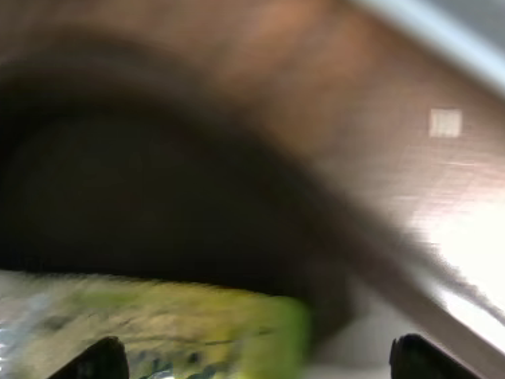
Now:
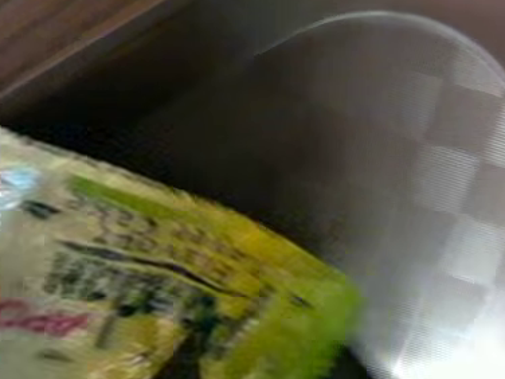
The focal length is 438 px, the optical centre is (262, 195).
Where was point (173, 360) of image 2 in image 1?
on the gripper
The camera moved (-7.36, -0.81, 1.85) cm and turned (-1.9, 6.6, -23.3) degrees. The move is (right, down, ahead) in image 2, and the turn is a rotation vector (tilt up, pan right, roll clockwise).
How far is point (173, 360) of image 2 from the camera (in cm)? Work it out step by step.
In image 1: it moves with the camera, so can't triangulate
Depth ≈ 7.6 cm
